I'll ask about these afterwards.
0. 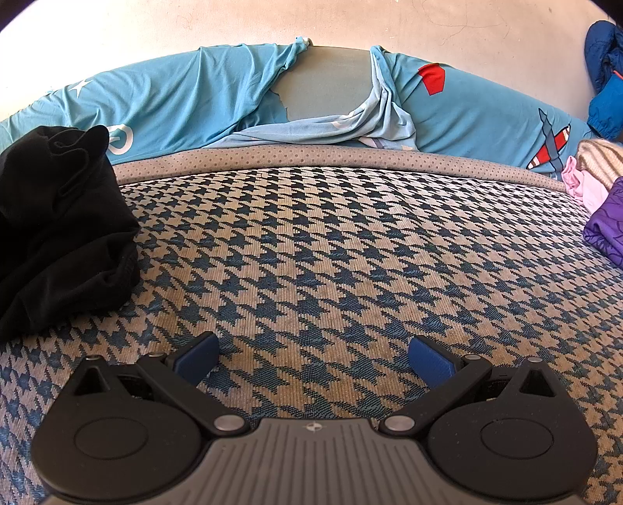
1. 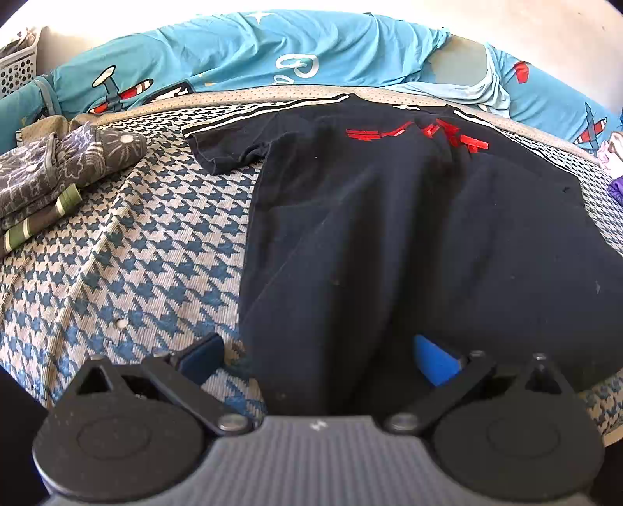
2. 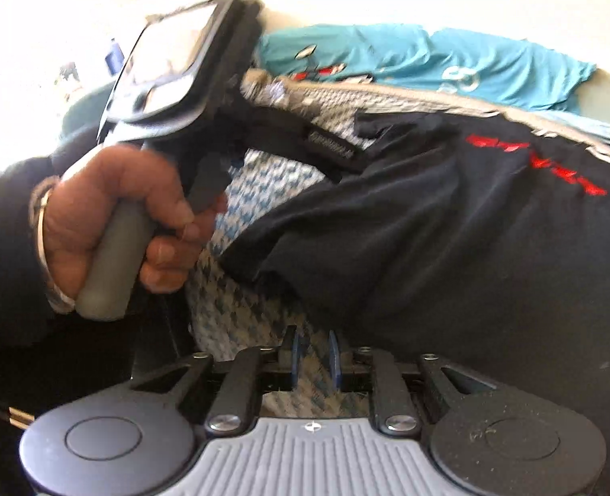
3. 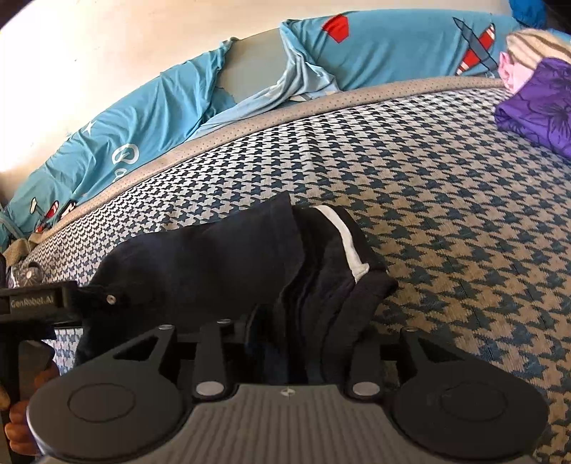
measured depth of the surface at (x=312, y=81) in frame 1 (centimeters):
42
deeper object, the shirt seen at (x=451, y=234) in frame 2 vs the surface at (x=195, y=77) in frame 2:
shirt seen at (x=451, y=234) in frame 2
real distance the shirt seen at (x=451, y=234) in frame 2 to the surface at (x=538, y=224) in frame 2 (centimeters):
9
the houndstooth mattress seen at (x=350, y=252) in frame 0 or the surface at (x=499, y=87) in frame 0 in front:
houndstooth mattress seen at (x=350, y=252) in frame 0
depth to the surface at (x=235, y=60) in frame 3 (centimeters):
38
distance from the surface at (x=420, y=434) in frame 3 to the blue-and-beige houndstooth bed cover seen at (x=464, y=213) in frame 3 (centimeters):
20
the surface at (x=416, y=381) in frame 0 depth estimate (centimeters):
13
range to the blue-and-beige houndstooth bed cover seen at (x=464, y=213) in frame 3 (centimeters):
18
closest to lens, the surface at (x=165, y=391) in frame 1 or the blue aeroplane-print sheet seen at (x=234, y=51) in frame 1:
surface at (x=165, y=391) in frame 1
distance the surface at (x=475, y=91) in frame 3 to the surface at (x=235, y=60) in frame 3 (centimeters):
43
